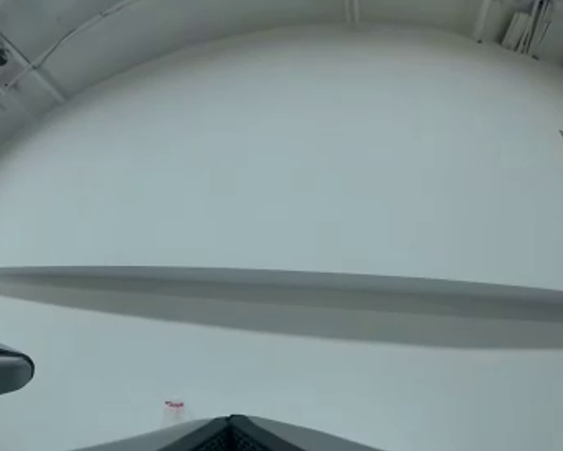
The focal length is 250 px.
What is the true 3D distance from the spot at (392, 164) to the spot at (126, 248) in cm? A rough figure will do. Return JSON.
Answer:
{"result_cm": 91}
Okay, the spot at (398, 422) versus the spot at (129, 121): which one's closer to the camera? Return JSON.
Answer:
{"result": "spot at (398, 422)"}
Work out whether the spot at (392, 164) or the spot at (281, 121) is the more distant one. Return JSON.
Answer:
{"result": "spot at (281, 121)"}
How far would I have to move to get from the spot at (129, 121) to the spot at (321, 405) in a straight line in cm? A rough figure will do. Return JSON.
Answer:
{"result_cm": 152}
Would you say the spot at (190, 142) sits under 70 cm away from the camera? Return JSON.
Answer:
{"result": false}
